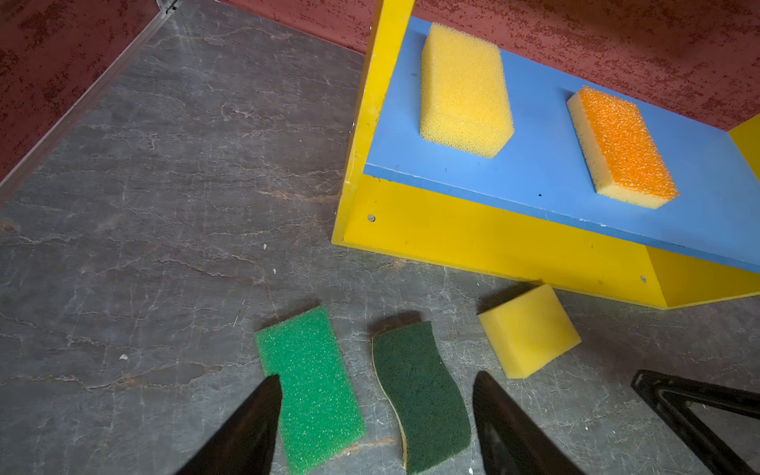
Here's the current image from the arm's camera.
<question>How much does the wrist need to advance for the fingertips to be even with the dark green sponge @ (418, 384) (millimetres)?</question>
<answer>105 mm ahead.</answer>
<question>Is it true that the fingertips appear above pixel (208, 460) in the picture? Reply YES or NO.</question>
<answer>YES.</answer>
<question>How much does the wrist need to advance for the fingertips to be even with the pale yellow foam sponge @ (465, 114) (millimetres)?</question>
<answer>159 mm ahead.</answer>
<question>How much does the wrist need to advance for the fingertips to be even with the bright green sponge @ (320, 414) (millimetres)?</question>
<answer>78 mm ahead.</answer>
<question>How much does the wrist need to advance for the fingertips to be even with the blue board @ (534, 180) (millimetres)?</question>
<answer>166 mm ahead.</answer>
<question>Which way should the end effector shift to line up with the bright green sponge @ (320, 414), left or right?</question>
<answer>Going by the photo, left.</answer>
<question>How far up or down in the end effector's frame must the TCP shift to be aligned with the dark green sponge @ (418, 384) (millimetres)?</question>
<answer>The gripper should go 147 mm down.</answer>
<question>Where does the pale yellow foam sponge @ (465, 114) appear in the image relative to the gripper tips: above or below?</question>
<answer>The pale yellow foam sponge @ (465, 114) appears above the gripper tips in the image.</answer>
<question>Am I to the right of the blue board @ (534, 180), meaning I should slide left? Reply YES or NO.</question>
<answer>NO</answer>
